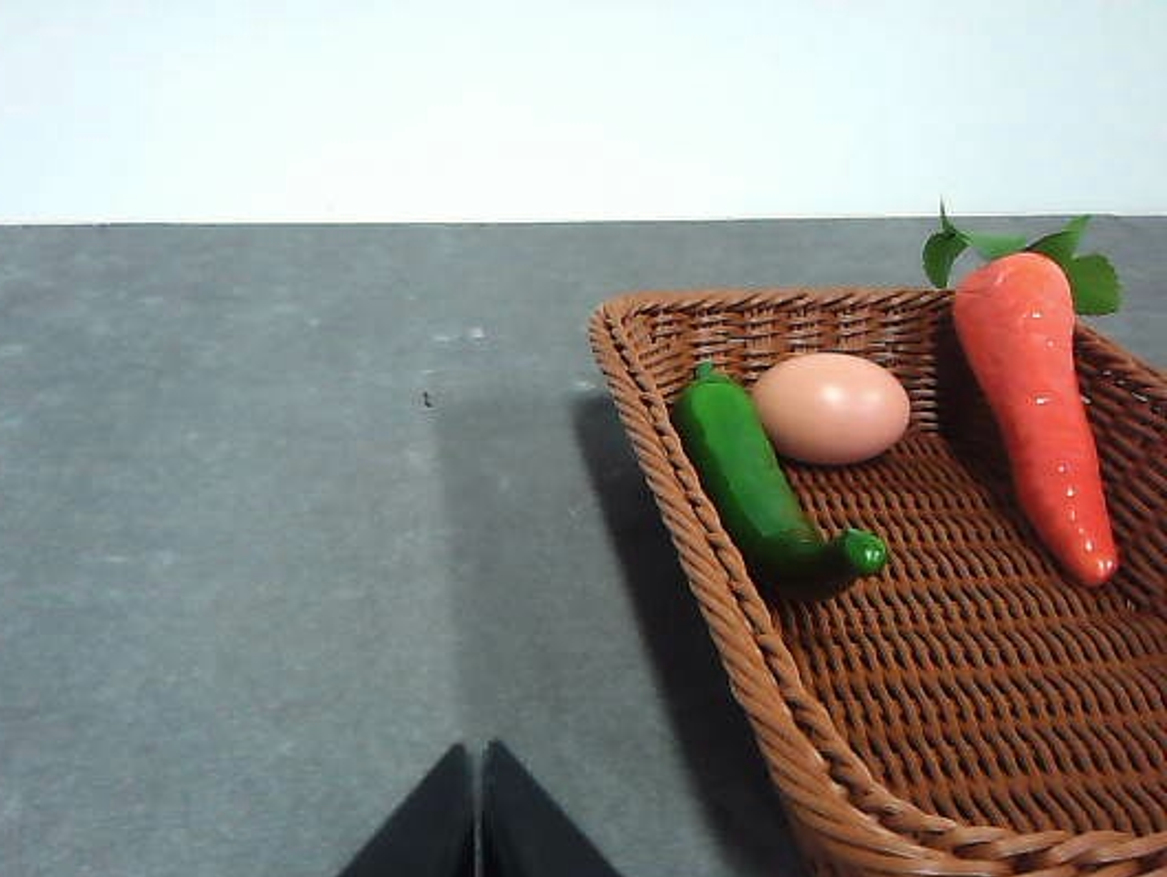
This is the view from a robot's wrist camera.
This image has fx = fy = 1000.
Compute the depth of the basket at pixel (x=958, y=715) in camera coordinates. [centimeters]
28.7
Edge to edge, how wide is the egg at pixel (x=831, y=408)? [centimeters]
5.6
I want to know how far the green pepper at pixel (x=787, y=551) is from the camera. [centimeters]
30.5
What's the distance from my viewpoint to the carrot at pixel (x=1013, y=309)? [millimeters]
375
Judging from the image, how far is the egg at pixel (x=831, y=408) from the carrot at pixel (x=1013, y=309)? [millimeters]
75
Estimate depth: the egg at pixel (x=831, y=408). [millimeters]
380
